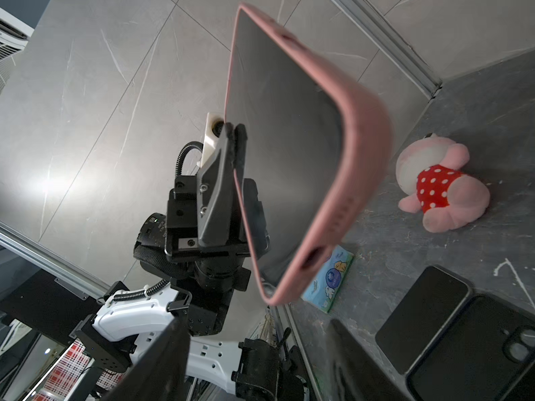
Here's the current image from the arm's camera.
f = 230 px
Q: Which side would I find the pink plush toy on relative to my fingers, left or right? Return JSON.
A: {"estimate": "right"}
Q: What's the forward offset of the pink plush toy from the fingertips along the tool axis? Give it in cm. Return JSON.
A: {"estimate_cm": 25.9}
